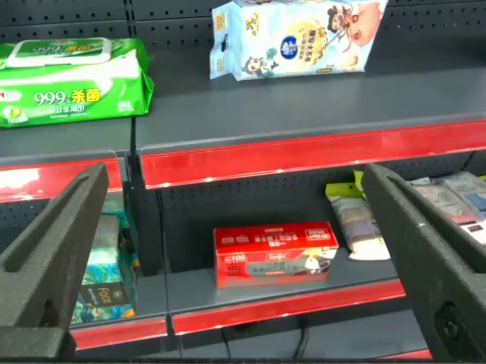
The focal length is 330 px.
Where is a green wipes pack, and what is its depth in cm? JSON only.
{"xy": [61, 81], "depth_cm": 38.7}
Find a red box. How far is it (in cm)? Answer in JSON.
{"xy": [275, 253], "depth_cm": 63.5}
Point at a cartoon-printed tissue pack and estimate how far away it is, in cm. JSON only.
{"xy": [294, 38], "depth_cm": 46.3}
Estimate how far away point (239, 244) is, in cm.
64.3
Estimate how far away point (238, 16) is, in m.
0.444
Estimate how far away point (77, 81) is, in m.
0.390
